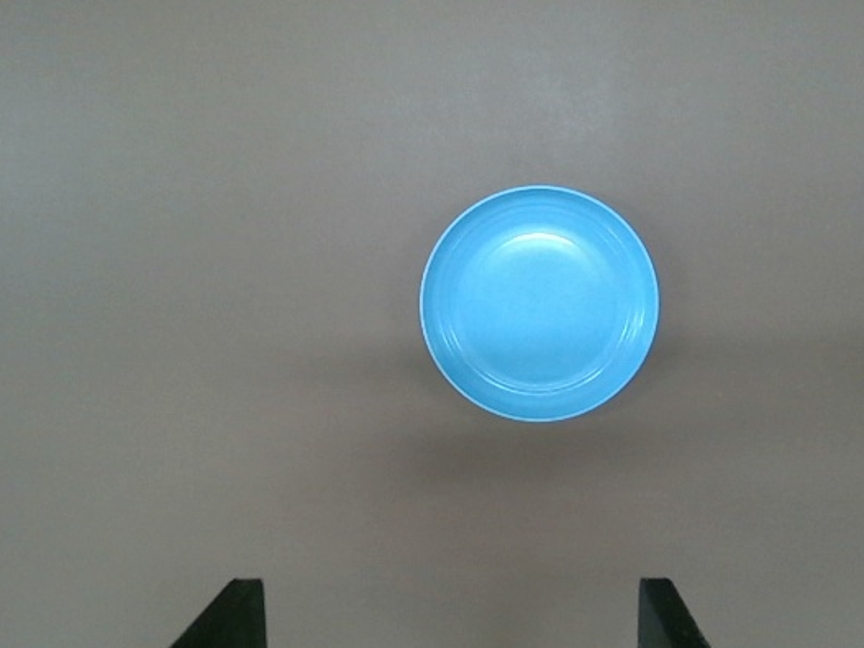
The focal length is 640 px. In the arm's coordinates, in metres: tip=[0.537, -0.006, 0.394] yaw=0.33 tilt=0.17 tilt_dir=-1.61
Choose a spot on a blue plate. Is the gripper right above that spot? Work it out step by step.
Blue plate: at (536, 305)
Going straight down, the gripper lands at: (508, 313)
Offset right in the picture ≈ 0.024 m
Offset up in the picture ≈ 0.005 m
Picture right, in the arm's axes = (cos(yaw), sin(yaw)) = (cos(0.33), sin(0.33)) = (0.946, 0.324)
Picture up, in the arm's axes = (-sin(yaw), cos(yaw)) = (-0.324, 0.946)
Move = offset right × picture right + offset up × picture up = 0.024 × (0.946, 0.324) + 0.005 × (-0.324, 0.946) = (0.021, 0.013) m
Goal = tip + move = (0.537, -0.006) + (0.021, 0.013) = (0.558, 0.007) m
Distance to move = √(0.021² + 0.013²) = 0.025 m
Lined up (within 0.02 m)? 0.025 ≥ 0.02, so no
